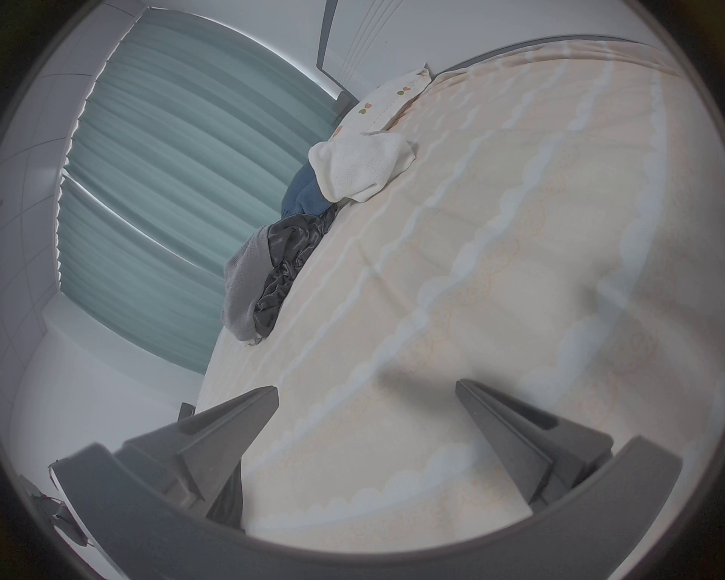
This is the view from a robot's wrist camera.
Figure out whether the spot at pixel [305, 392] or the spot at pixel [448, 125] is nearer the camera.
The spot at pixel [305, 392], by the look of it.

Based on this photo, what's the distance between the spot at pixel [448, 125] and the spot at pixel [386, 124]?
32.4 cm or so.

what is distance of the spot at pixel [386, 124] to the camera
The depth is 43.8 cm.

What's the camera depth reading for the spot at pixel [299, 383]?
18.7 cm or so.

